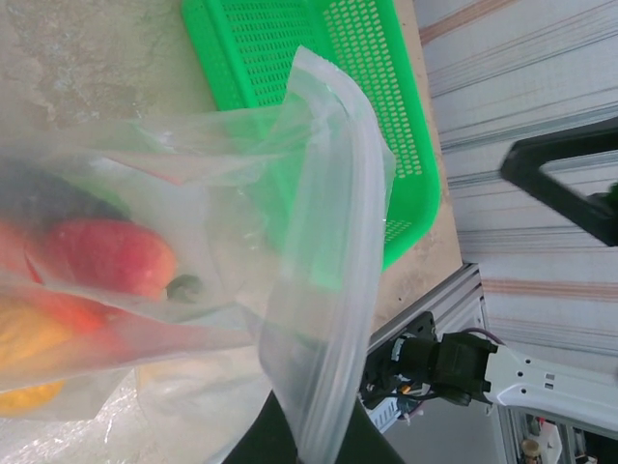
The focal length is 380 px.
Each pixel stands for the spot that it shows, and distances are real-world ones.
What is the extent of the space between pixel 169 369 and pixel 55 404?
0.298 feet

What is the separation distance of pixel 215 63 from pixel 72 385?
0.302 metres

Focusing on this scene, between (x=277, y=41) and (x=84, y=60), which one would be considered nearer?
(x=84, y=60)

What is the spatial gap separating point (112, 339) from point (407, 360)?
39.8 cm

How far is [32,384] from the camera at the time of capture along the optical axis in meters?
0.272

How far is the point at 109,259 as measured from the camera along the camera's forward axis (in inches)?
11.93

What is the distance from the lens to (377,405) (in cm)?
54.2

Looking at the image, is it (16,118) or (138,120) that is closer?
(16,118)

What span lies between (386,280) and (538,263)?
1.107 feet

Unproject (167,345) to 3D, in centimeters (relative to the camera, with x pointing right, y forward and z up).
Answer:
(-12.6, 34.3, -10.6)

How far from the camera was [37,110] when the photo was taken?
29.4 centimetres

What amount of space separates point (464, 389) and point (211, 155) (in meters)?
0.411

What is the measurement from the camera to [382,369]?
546 mm

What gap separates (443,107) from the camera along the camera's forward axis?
75.0 cm

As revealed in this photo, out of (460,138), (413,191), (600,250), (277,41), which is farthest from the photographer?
(460,138)

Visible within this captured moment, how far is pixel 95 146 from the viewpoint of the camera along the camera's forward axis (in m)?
0.317

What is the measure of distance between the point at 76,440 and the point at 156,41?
0.359 m

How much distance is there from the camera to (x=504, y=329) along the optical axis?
2.564ft

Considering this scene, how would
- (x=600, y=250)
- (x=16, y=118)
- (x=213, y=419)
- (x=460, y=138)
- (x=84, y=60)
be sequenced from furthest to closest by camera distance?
(x=460, y=138) → (x=600, y=250) → (x=213, y=419) → (x=84, y=60) → (x=16, y=118)

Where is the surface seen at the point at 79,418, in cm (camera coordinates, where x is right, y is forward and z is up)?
(-18.3, 30.1, -15.2)

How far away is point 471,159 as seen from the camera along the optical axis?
0.738 m

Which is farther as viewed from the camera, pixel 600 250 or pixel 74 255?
pixel 600 250

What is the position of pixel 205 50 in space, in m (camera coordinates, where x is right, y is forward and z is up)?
(-0.096, 0.361, 0.172)
